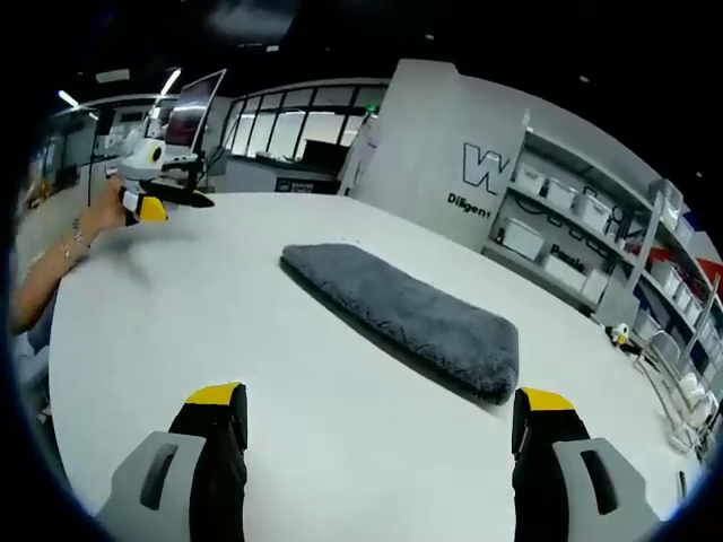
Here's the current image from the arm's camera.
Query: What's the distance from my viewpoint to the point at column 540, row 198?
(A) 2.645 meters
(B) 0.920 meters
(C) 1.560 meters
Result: C
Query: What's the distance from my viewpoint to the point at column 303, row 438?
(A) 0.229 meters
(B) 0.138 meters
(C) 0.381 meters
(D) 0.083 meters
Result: B
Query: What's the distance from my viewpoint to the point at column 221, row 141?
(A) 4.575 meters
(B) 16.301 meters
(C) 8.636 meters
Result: A
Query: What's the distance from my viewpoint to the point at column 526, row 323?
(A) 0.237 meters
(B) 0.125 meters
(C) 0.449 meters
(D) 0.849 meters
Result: C
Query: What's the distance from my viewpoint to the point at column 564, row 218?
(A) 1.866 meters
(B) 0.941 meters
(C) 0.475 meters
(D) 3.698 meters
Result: A
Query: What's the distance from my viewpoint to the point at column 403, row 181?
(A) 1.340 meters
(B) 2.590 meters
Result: B
